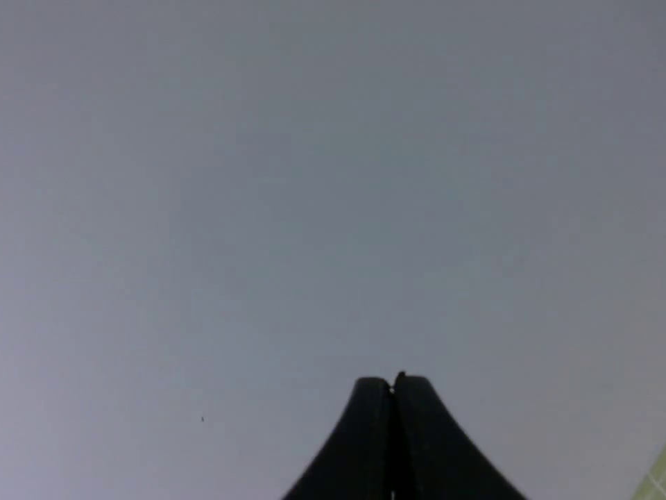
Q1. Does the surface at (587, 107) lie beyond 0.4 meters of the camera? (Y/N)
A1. Y

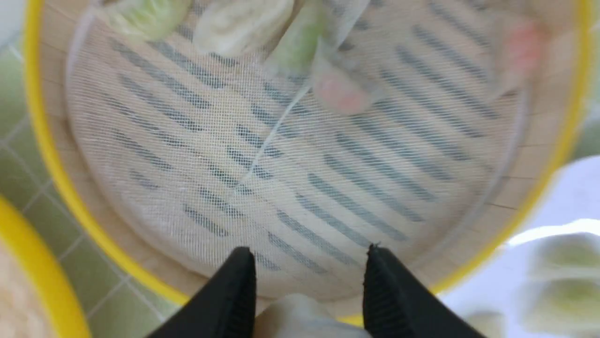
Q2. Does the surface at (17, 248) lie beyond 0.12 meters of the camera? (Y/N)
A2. Y

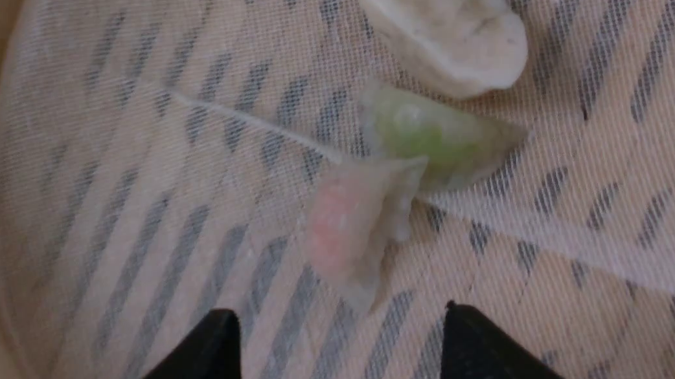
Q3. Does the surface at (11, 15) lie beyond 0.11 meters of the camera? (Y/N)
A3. Y

